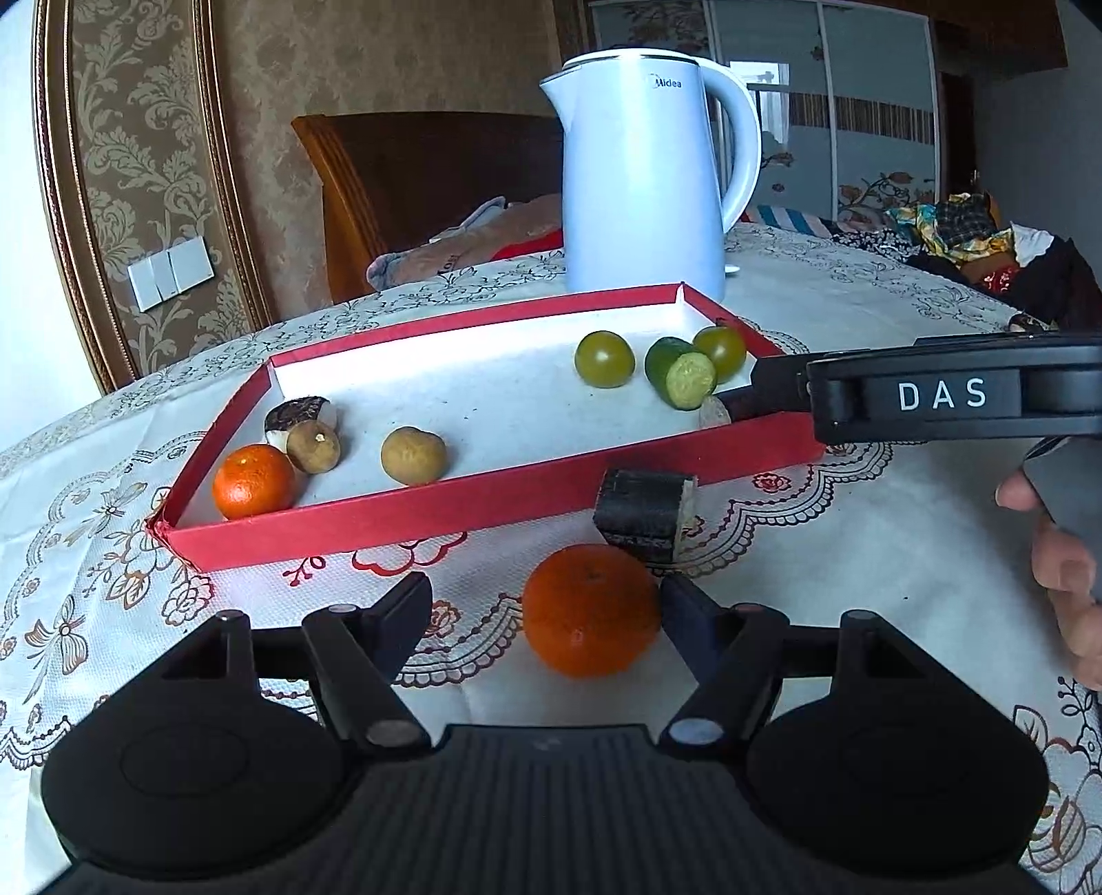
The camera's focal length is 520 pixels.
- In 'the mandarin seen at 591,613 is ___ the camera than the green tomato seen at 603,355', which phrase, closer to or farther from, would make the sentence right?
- closer to
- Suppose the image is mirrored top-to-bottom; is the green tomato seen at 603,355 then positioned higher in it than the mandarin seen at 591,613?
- no
